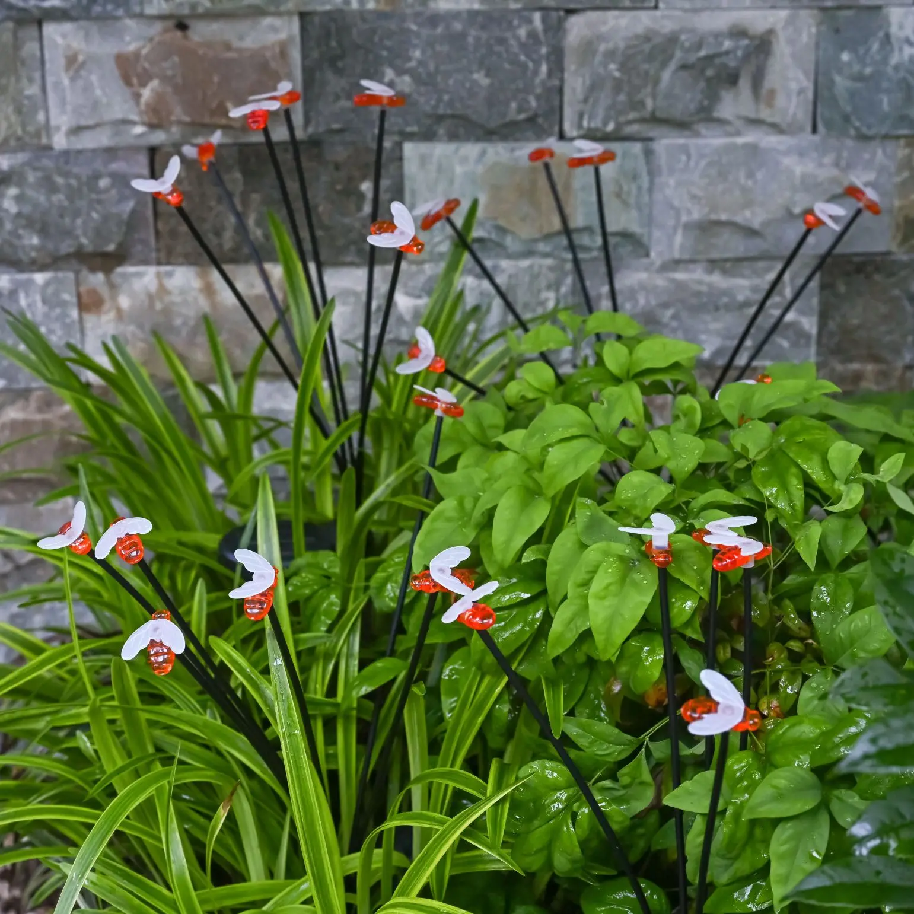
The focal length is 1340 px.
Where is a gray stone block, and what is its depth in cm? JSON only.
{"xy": [435, 72], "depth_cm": 142.8}
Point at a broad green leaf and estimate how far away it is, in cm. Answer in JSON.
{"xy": [784, 794], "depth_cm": 81.3}
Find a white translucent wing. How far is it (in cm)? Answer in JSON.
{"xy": [469, 601], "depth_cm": 80.6}
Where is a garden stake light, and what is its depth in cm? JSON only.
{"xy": [662, 593], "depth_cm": 85.7}
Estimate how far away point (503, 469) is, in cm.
100.3
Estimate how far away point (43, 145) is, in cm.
144.7
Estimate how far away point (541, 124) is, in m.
1.45
